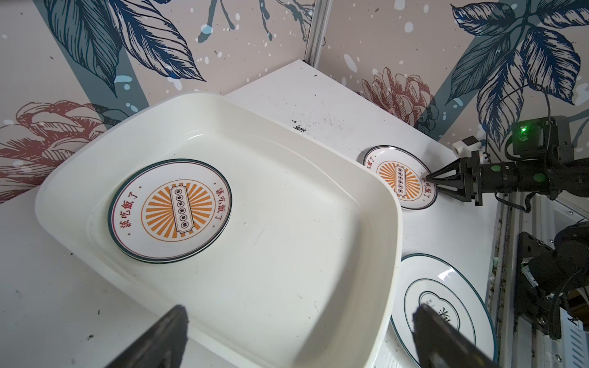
### Need to know if point (484, 331) is further from the camera than point (304, 93). True or false?
false

### Tell me the distance between point (540, 323) and point (180, 346). In cm, please. Number only.
57.9

### For point (222, 161) and point (433, 154), which is farther from the camera?
point (433, 154)

### Let me know the depth of point (537, 352). In cm, please. Number only.
36.6

### I'd like the distance from the camera to point (540, 323). In cm, please. Number only.
38.6

